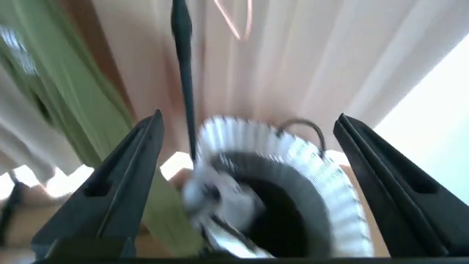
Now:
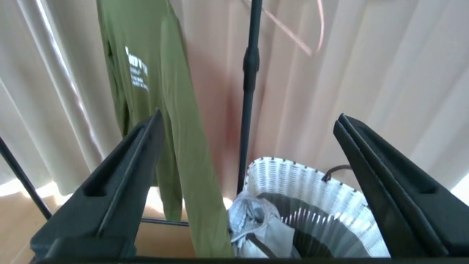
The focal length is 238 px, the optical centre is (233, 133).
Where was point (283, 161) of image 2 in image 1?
[236, 122]
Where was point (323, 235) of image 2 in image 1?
[279, 180]
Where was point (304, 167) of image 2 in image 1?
[257, 124]
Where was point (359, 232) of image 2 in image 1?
[311, 177]
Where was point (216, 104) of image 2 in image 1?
[150, 67]
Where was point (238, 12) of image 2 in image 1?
out of view
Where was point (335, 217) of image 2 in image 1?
[289, 165]
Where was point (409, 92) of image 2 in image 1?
[356, 34]
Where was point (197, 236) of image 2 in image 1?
[157, 228]
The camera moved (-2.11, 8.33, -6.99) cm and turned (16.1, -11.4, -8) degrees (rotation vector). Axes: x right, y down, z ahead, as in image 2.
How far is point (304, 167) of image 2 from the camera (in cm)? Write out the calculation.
Same point in image 1: (257, 124)
Lens distortion: small
Corrected for the turn = (257, 124) rotated by (-16.1, 11.4, 8) degrees = (304, 200)
Shift in y = 200 - 167 = 33 px
Pixels from centre = 200 - 133 = 67 px
Depth = (focal length * move down - pixels from centre * move ahead) / shift = (238 * 8.33 - 67 * (-6.99)) / 33 = (1982.54 - (-468.33)) / 33 = 2450.87 / 33 = 74.3 cm
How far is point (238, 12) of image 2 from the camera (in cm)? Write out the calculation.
Same point in image 1: out of view, so can't triangulate
Estimated depth ~ 59.6 cm
